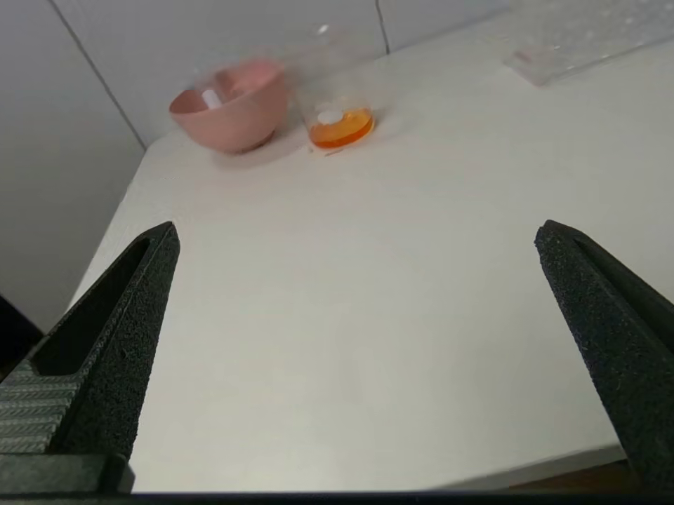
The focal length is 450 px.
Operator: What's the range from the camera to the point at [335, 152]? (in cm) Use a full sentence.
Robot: Looking through the camera, the point at [335, 152] is about 47.2 cm away.
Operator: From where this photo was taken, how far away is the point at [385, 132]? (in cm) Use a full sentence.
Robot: In camera coordinates, the point at [385, 132] has a depth of 46.9 cm.
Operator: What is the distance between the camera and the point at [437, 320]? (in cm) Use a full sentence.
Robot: The distance between the lens and the point at [437, 320] is 27.6 cm.
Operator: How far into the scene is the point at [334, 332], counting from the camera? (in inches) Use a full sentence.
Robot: The distance from the camera to the point at [334, 332] is 11.6 in.
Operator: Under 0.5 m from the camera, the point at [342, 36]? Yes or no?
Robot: no
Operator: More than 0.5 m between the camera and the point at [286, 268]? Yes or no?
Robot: no
